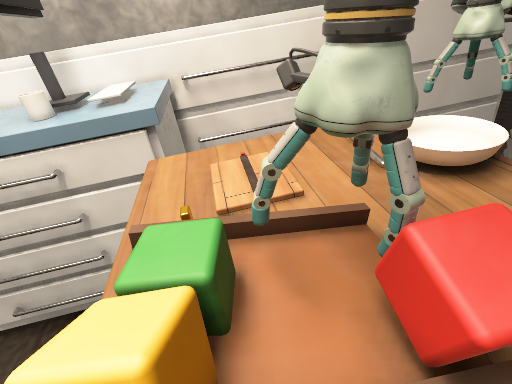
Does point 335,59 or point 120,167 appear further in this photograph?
point 120,167

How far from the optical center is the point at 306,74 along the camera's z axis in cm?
26.0

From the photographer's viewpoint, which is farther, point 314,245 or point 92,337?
point 314,245

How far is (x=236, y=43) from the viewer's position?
1.457 metres

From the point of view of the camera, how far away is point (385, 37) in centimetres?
17.5

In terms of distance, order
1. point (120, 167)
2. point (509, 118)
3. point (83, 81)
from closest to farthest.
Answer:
point (120, 167) → point (83, 81) → point (509, 118)

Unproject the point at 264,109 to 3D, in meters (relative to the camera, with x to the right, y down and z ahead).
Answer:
(0.050, -0.488, 1.654)

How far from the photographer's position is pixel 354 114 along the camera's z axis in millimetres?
183

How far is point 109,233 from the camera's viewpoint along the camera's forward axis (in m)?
1.124

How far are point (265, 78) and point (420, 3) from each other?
3.083 feet

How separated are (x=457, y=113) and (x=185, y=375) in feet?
7.756

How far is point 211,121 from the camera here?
5.341ft

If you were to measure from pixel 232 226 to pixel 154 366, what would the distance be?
215 mm

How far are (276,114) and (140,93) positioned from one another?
0.788 meters

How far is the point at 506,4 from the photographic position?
0.709 m

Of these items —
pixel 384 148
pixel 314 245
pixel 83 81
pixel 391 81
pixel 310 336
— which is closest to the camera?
pixel 391 81

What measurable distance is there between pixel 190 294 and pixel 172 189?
0.435 meters

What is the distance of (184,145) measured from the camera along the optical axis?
1.666 metres

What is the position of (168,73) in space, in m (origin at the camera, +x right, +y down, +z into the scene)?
(-0.458, -0.620, 1.463)

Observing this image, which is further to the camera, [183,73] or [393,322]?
[183,73]

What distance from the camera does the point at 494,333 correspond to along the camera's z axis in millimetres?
145

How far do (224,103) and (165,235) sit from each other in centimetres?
146.8

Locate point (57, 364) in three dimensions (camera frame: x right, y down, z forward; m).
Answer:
(-0.098, 0.085, 0.138)
